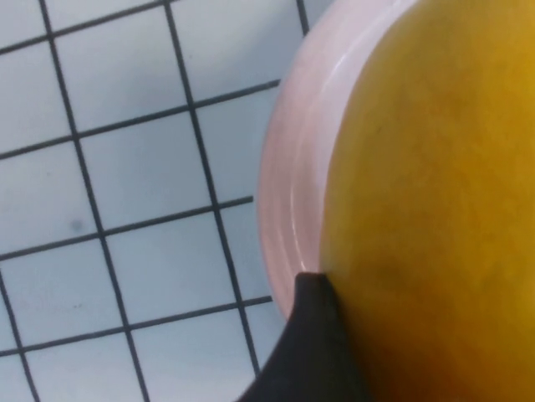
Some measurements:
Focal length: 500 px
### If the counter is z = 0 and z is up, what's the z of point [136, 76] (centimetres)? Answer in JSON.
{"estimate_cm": 0.0}

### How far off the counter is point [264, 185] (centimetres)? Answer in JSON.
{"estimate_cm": 1.6}

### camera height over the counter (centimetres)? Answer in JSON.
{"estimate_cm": 19.2}

